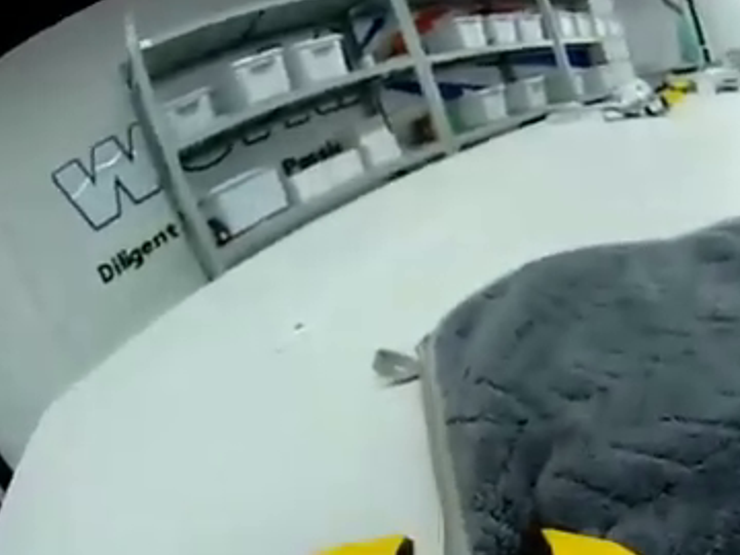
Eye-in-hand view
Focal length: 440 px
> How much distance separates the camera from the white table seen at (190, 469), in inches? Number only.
10.5
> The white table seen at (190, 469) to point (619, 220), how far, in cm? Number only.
40.8
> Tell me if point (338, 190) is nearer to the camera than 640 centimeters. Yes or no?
yes
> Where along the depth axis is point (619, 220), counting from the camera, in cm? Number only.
34.8
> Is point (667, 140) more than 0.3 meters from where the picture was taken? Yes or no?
yes
